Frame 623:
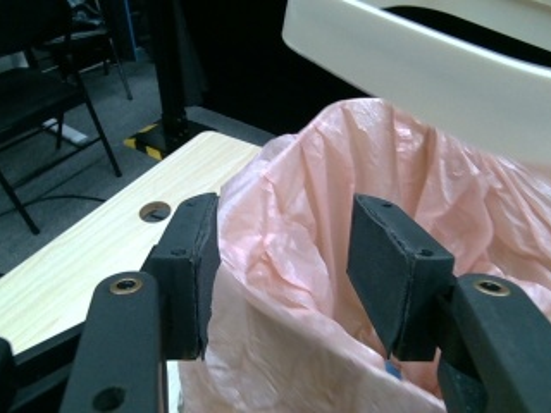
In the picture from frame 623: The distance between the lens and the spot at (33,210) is 1.4 m.
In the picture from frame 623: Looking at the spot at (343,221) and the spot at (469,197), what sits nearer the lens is the spot at (469,197).
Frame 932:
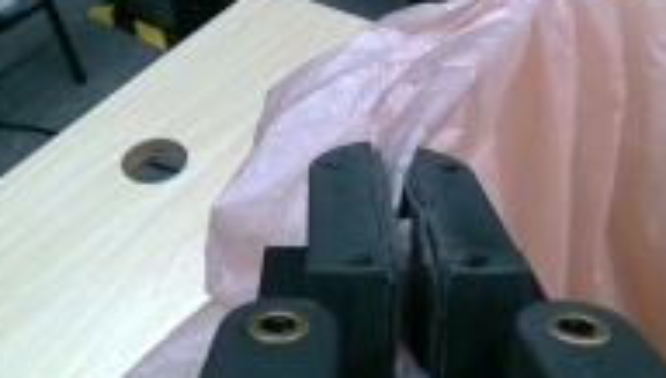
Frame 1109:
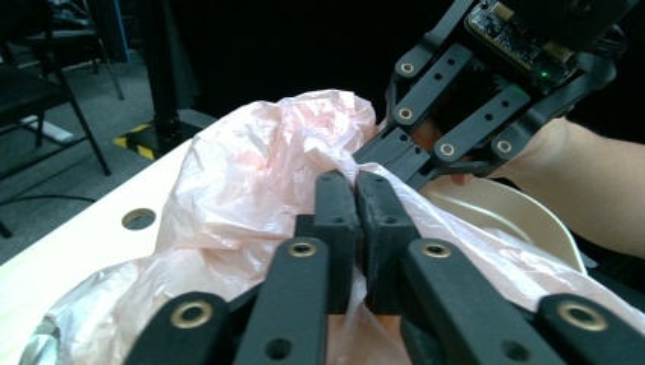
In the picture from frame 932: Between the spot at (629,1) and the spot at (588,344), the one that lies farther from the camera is the spot at (629,1).
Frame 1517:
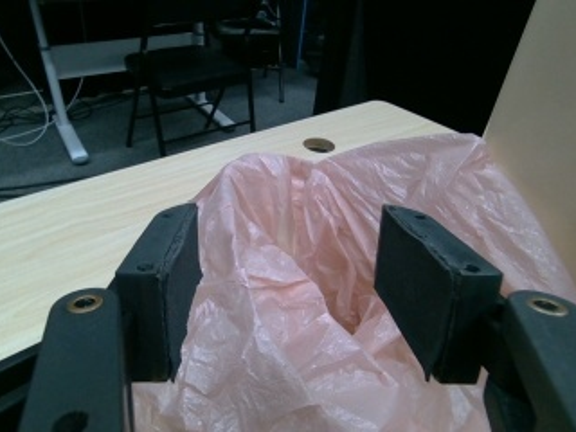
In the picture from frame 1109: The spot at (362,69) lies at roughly 1.2 m from the camera.
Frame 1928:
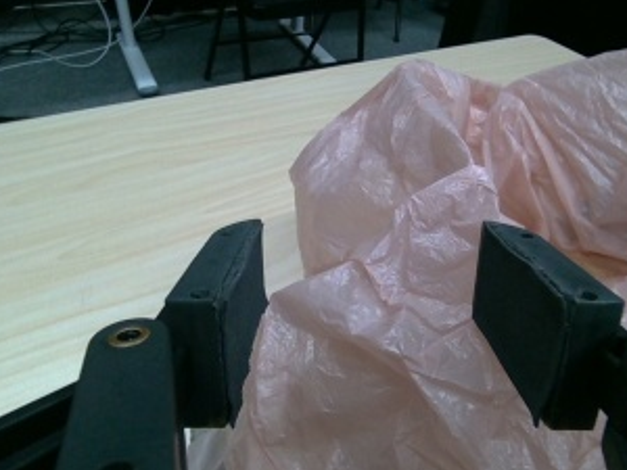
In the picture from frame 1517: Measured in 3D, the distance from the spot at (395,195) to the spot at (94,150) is 1.8 m.
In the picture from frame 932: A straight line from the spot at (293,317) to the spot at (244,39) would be 0.6 m long.
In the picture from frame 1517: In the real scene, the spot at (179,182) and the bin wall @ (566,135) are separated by 0.4 m, point to point.
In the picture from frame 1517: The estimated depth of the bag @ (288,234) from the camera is 0.3 m.
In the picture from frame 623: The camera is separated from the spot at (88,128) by 1.9 m.
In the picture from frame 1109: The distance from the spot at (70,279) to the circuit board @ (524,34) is 0.5 m.
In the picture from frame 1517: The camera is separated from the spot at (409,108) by 1.6 m.
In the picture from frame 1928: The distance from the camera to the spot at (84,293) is 0.3 m.
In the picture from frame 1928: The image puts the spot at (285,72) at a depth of 1.8 m.
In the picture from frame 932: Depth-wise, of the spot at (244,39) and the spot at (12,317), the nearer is the spot at (12,317).
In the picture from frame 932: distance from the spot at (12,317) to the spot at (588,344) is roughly 0.5 m
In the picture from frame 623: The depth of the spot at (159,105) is 2.1 m.
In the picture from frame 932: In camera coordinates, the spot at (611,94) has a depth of 0.2 m.
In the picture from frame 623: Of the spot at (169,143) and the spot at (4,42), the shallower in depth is the spot at (4,42).
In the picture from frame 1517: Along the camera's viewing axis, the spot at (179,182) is 0.5 m out.
